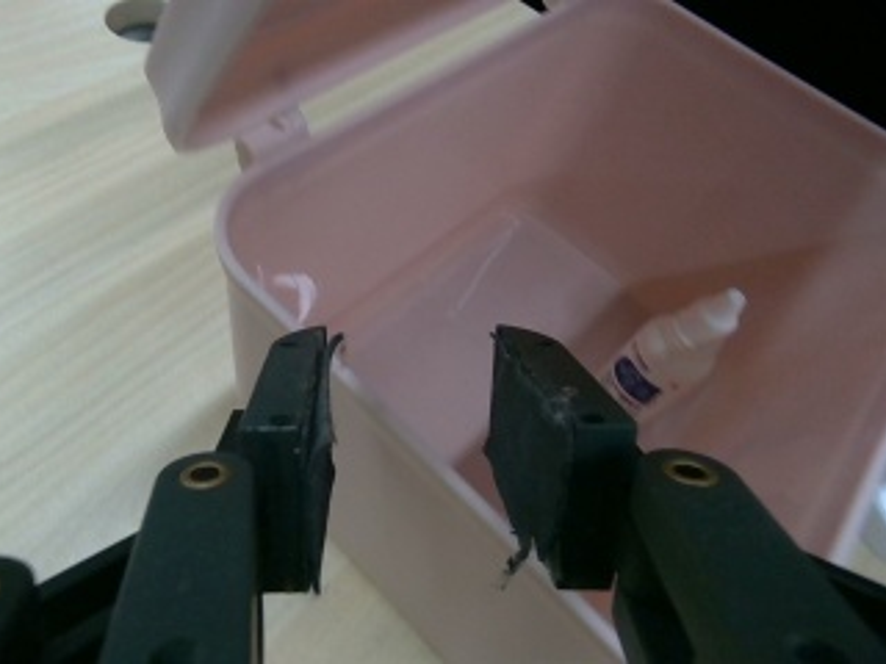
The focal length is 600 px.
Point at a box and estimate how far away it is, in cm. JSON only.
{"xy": [613, 172], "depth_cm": 29.1}
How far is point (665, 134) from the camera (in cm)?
26.3
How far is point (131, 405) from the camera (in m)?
0.248
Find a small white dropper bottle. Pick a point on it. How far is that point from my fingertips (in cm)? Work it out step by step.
Where the fingertips would meet: pixel (420, 366), depth ~ 11.2 cm
Small white dropper bottle: pixel (665, 361), depth ~ 23.9 cm
Ahead = object depth - fingertip depth = 23.9 - 11.2 = 12.7 cm
Right of the fingertips ~ 11.1 cm
Down from the fingertips ~ 0.5 cm
Total distance = sqrt(ahead**2 + right**2 + down**2) = sqrt(12.7**2 + 11.1**2 + 0.5**2) = 16.9 cm
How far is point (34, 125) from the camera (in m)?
0.321
